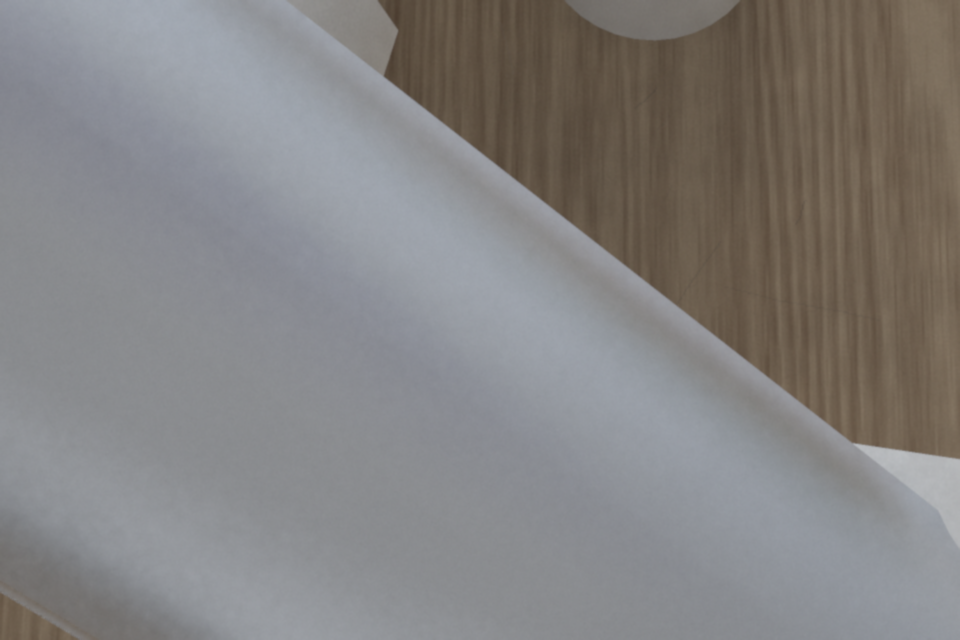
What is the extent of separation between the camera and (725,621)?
158 millimetres

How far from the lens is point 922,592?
17.3 centimetres

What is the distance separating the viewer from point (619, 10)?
506mm

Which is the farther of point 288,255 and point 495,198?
point 495,198

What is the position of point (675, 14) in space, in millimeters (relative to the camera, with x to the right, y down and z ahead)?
(62, -97, 504)

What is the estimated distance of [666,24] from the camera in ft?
1.68

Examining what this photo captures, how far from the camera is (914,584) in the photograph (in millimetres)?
173

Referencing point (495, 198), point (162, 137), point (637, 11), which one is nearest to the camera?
point (162, 137)

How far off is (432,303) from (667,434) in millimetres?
29

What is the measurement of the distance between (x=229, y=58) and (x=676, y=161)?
388 mm

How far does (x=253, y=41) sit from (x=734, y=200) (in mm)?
385

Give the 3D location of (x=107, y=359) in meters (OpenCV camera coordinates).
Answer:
(-0.032, 0.003, 0.137)

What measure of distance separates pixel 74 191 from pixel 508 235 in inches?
1.75

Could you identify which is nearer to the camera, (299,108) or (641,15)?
(299,108)

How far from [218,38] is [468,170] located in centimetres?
3.0

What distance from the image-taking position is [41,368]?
0.448 ft

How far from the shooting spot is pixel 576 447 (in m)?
0.15

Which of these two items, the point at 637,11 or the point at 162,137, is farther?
the point at 637,11

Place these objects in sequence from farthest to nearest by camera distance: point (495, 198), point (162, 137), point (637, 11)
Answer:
point (637, 11)
point (495, 198)
point (162, 137)

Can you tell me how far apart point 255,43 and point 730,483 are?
0.212ft

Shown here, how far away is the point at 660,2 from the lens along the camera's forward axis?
19.41 inches

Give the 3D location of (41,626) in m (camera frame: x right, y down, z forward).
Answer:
(-0.138, 0.096, 0.498)

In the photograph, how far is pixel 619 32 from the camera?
52.6cm
